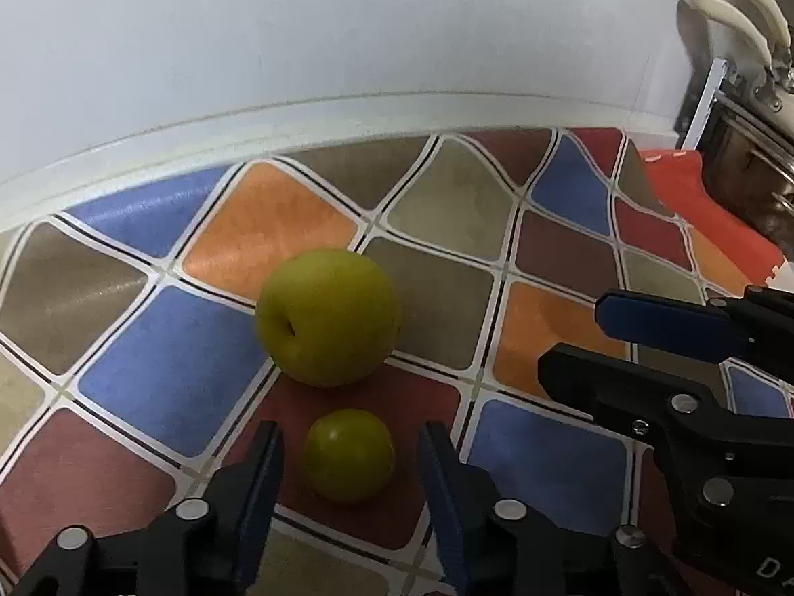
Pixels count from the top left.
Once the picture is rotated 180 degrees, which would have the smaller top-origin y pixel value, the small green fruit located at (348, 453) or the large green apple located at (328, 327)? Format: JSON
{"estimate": "the small green fruit"}
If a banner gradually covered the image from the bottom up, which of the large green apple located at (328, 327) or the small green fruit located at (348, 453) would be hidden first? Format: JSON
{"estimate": "the small green fruit"}
